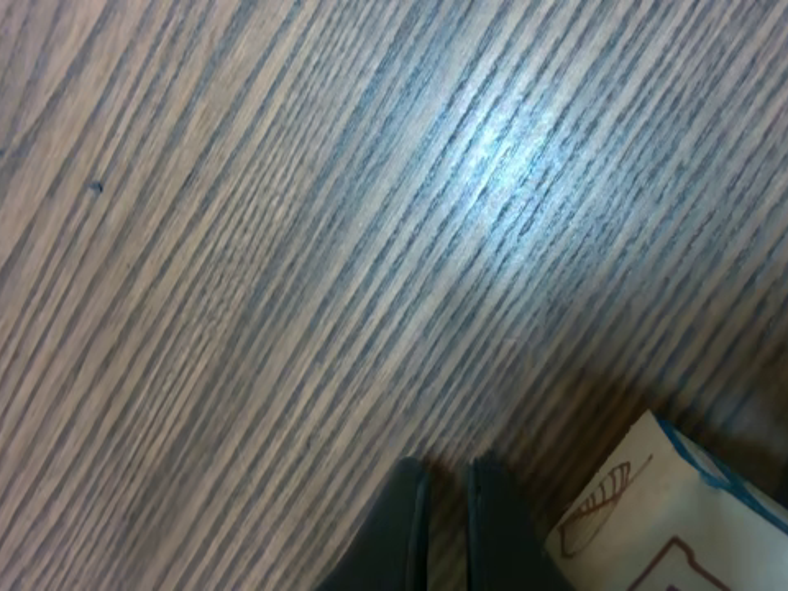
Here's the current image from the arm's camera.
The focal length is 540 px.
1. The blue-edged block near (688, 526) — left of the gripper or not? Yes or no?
no
